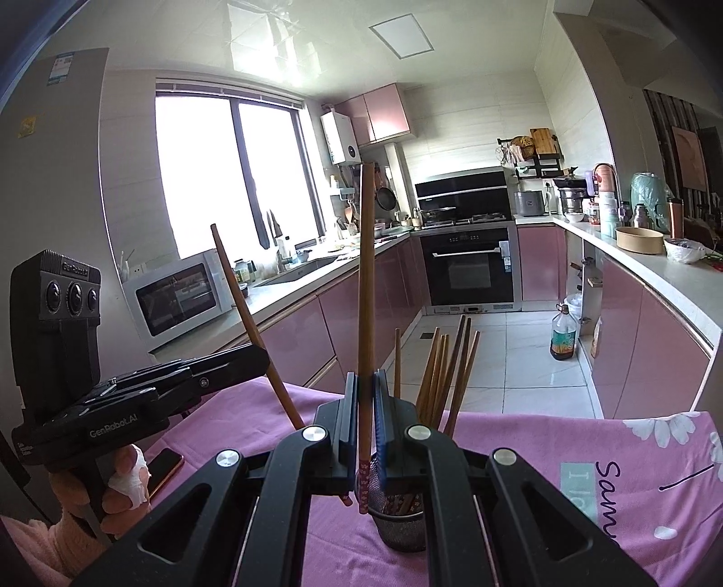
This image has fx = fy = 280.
Relative to the camera, the microwave seen at (181, 300) sits at a depth of 0.80 meters.
A straight line from the microwave seen at (181, 300) to the phone seen at (164, 463) would be 0.60 meters long.
As for the phone seen at (164, 463) and the point at (355, 264), the farther away is the point at (355, 264).
The distance between the lens and the point at (217, 379) is 0.13 meters.
From the viewpoint of this photo, the point at (258, 255) is 1.54 meters away.
The estimated depth of the point at (489, 272) from the camera is 2.11 meters.
